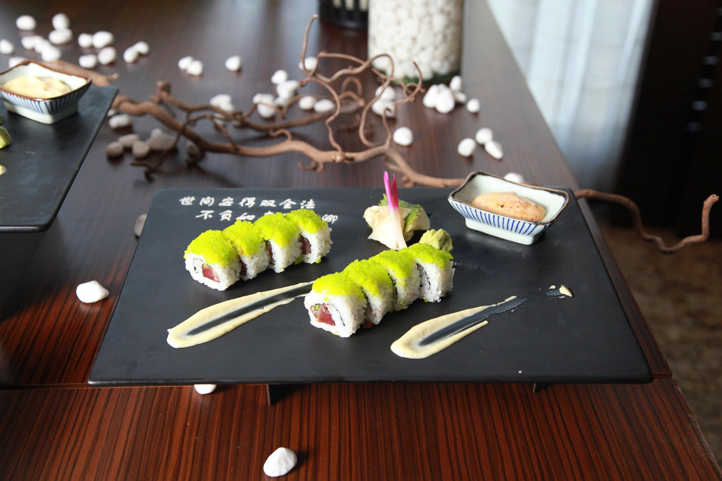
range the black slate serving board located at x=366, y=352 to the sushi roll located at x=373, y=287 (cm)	3.9
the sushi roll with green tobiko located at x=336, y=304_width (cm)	3.6
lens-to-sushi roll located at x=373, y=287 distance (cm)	57.8
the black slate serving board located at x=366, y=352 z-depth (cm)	56.9
